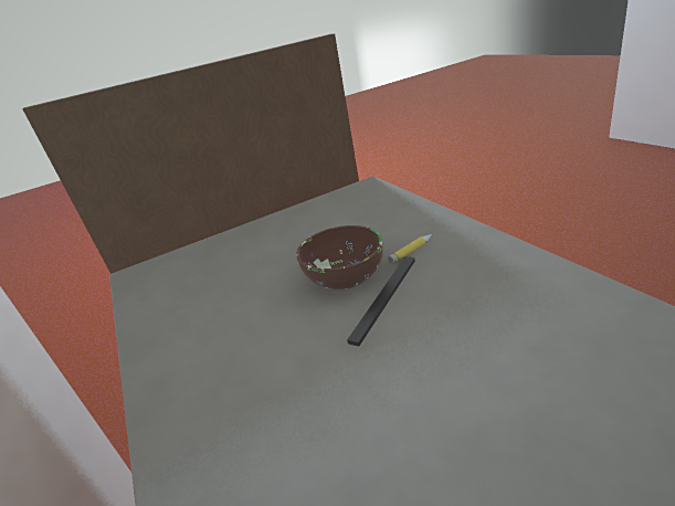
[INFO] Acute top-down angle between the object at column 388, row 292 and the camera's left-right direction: 61 degrees
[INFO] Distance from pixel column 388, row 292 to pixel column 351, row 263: 106 millimetres
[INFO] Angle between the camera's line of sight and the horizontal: 29 degrees
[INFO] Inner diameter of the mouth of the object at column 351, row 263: 121 millimetres
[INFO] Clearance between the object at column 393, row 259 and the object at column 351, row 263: 17 millimetres
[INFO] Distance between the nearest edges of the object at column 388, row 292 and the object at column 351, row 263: 23 millimetres
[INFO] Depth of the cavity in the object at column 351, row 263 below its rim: 48 millimetres
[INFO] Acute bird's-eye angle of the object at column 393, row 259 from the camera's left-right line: 39 degrees
